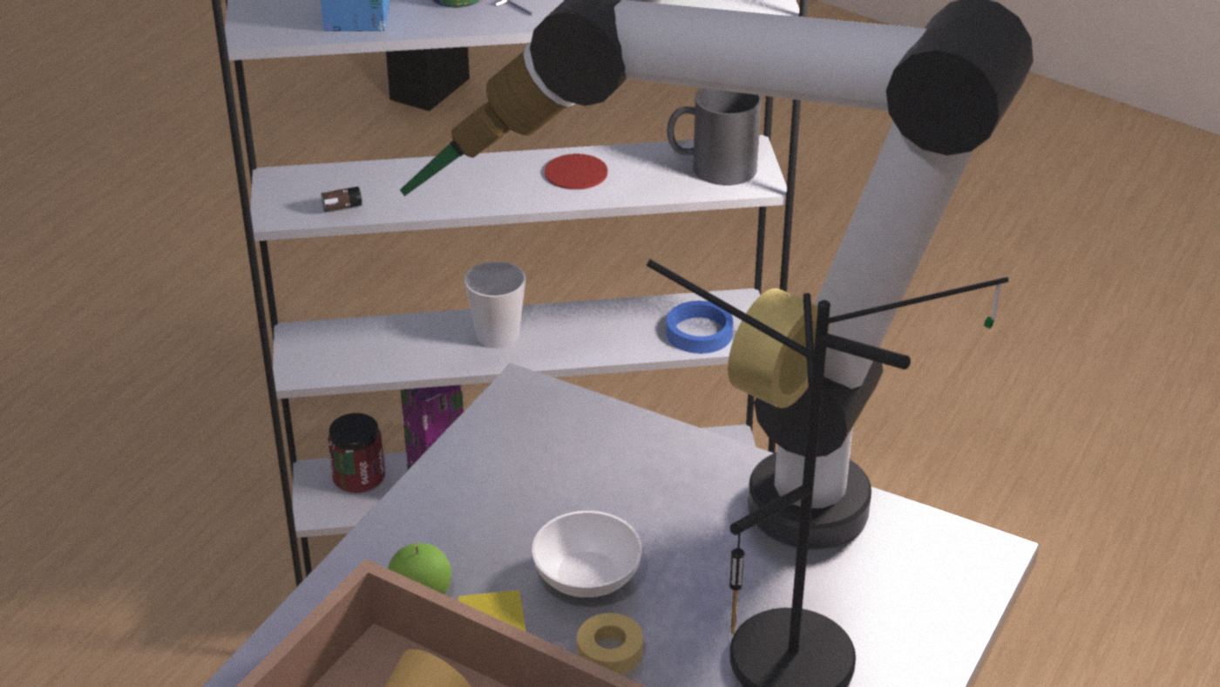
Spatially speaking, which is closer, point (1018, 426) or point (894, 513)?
point (894, 513)

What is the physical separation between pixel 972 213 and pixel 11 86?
88.19 inches

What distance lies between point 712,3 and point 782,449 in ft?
2.181

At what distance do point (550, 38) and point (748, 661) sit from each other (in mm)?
645

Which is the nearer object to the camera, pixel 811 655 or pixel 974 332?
pixel 811 655

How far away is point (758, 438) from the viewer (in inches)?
129.45

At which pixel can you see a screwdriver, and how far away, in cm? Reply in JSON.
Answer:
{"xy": [735, 581], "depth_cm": 161.3}

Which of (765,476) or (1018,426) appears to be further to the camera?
(1018,426)

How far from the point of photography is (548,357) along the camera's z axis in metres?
2.590

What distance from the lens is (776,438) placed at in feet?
6.181

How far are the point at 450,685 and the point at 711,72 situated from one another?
2.044 feet

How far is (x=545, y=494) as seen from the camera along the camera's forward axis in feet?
6.606

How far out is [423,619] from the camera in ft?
5.917

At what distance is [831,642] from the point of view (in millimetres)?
1820

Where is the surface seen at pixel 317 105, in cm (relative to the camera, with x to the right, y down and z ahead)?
(-67.7, -55.0, 422.6)

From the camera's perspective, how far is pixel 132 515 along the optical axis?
3.124m

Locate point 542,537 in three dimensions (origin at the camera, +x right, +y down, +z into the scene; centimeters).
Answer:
(-7.1, 20.3, 191.4)

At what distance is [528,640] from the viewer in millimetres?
1739
